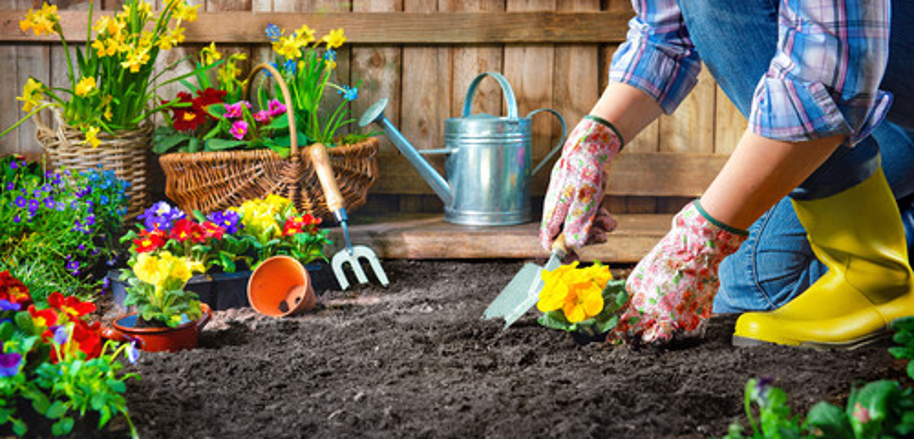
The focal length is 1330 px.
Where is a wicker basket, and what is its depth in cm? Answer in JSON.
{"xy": [267, 172], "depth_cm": 244.4}
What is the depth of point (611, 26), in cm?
270.3
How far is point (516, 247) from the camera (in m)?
2.521
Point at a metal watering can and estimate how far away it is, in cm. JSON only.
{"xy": [478, 160], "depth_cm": 260.8}
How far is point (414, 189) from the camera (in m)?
2.786
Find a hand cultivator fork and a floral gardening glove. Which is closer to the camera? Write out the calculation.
Hand cultivator fork: at (342, 220), depth ≈ 236.6 cm
Floral gardening glove: at (677, 278), depth ≈ 177.0 cm
Compare the depths: 177.0 < 236.6
Closer: floral gardening glove
